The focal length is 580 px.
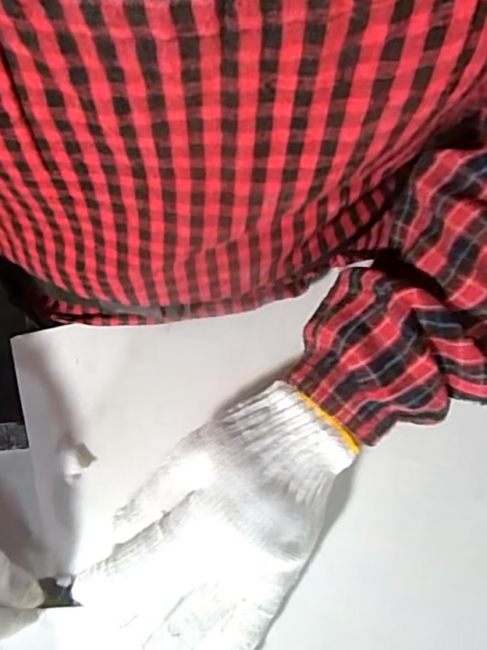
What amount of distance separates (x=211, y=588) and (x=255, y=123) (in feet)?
0.744

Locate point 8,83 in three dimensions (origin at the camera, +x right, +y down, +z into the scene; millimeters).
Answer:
(-72, -72, 177)

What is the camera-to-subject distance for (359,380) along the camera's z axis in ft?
0.978

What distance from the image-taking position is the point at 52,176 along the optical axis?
8.63 inches

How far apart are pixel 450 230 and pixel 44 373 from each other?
0.770 ft

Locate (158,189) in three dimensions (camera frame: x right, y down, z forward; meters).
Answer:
(-0.033, -0.050, 0.221)

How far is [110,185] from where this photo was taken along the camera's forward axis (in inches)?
8.74

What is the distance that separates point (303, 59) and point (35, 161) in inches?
3.91

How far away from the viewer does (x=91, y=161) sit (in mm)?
210

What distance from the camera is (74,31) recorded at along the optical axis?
15.4cm

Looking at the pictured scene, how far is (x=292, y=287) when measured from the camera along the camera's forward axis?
1.212ft

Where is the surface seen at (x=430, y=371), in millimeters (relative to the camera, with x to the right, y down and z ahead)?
(86, 23, 286)

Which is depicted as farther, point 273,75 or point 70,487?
point 70,487

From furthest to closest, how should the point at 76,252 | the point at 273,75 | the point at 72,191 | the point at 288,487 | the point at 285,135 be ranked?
the point at 288,487, the point at 76,252, the point at 72,191, the point at 285,135, the point at 273,75

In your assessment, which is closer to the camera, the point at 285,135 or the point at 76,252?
the point at 285,135

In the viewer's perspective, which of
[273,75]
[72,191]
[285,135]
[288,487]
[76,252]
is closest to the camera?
[273,75]

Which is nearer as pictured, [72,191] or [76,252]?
[72,191]

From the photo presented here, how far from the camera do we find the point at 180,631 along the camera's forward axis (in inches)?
11.37

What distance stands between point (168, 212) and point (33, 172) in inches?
2.07

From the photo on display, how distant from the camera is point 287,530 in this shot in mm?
293

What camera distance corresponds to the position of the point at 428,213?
30.6 cm

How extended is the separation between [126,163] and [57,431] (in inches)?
7.54

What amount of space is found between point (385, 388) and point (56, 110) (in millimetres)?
192
